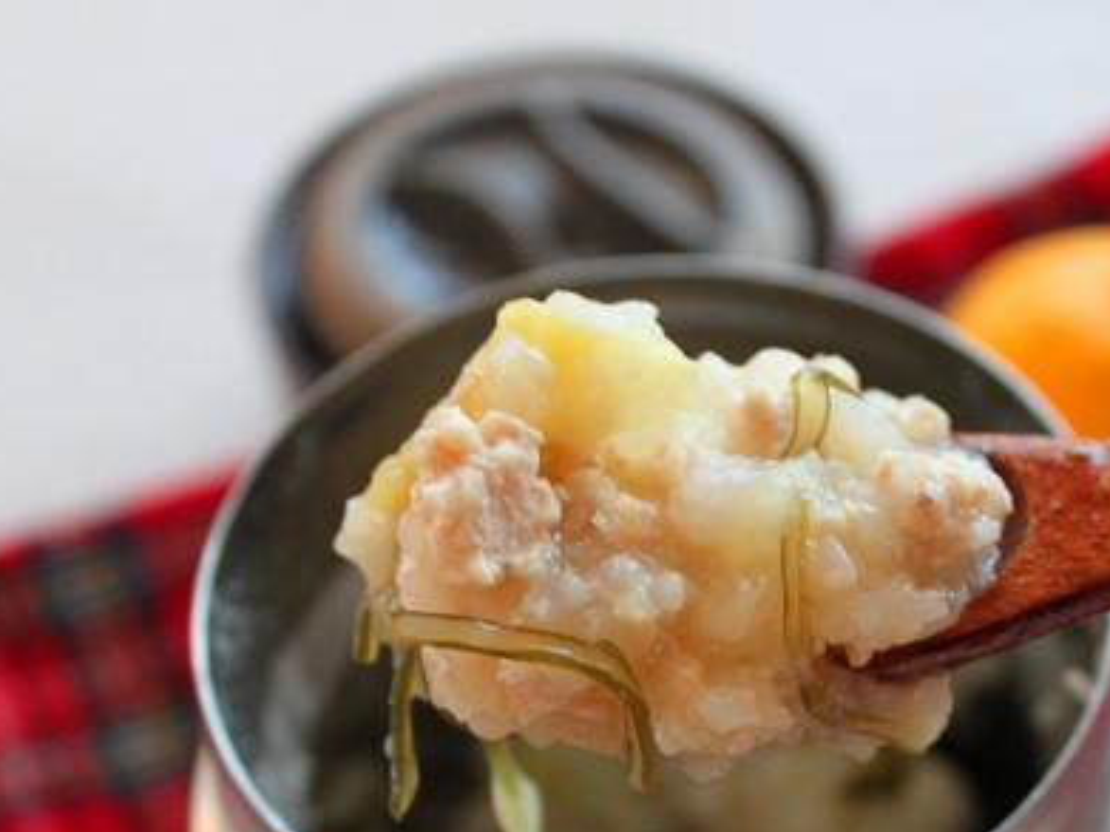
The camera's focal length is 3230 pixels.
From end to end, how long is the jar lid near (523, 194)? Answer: 7.8 cm
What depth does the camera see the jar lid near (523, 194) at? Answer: 47.4 cm
